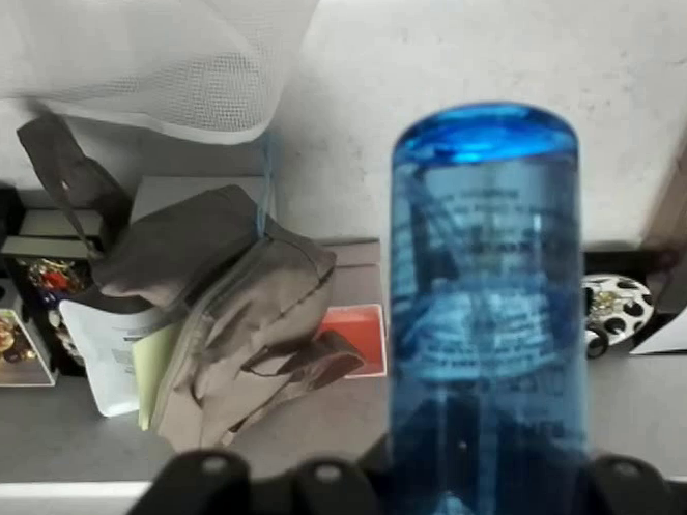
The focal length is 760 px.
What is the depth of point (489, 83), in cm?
46.5
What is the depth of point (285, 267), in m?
0.444
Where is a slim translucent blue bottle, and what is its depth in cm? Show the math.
Location: (487, 259)
Endpoints: (390, 367), (585, 349)
Size in pixels = sqrt((585 - 390)^2 + (367 - 349)^2) = 196 px
Real size: about 3.4 cm
Distance = focal length * real size / size in pixels = 760 * 3.4 / 196 = 13.2 cm
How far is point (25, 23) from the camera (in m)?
0.443
